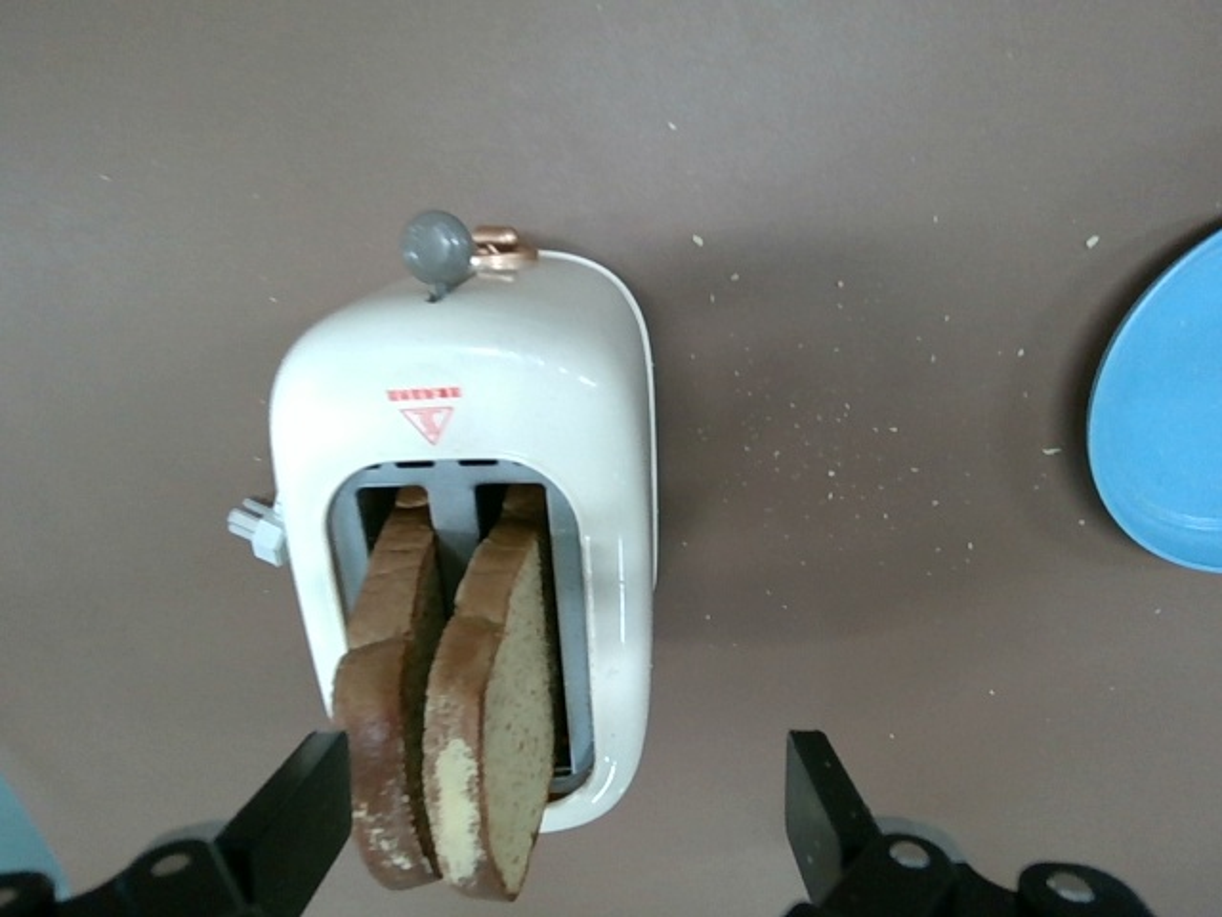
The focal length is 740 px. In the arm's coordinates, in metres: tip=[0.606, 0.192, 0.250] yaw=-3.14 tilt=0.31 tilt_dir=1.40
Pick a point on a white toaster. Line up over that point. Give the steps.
White toaster: at (480, 440)
Spot straight below the gripper: (602, 536)
Error right in the picture ≈ -0.039 m
Error up in the picture ≈ 0.035 m
Picture right, in the arm's axes = (cos(yaw), sin(yaw)) = (cos(-3.14), sin(-3.14)) = (-1.000, -0.002)
Picture up, in the arm's axes = (-sin(yaw), cos(yaw)) = (0.002, -1.000)
Move = error right × picture right + error up × picture up = -0.039 × (-1.000, -0.002) + 0.035 × (0.002, -1.000) = (0.039, -0.035) m
Target = tip + move = (0.606, 0.192) + (0.039, -0.035) = (0.645, 0.157) m
Distance to move = √(0.039² + (-0.035)²) = 0.052 m
Lined up already (within 0.02 m)? 0.052 ≥ 0.02, so no
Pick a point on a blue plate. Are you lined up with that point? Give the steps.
Blue plate: at (1169, 423)
Spot straight below the gripper: (602, 536)
Error right in the picture ≈ 0.291 m
Error up in the picture ≈ -0.013 m (measured parallel to the ground, though from here the point appears above the landing spot)
Picture right, in the arm's axes = (cos(yaw), sin(yaw)) = (cos(-3.14), sin(-3.14)) = (-1.000, -0.002)
Picture up, in the arm's axes = (-sin(yaw), cos(yaw)) = (0.002, -1.000)
Move = error right × picture right + error up × picture up = 0.291 × (-1.000, -0.002) + (-0.013) × (0.002, -1.000) = (-0.291, 0.012) m
Target = tip + move = (0.606, 0.192) + (-0.291, 0.012) = (0.315, 0.204) m
Distance to move = √((-0.291)² + 0.012²) = 0.291 m
Lined up (within 0.02 m)? 0.291 ≥ 0.02, so no
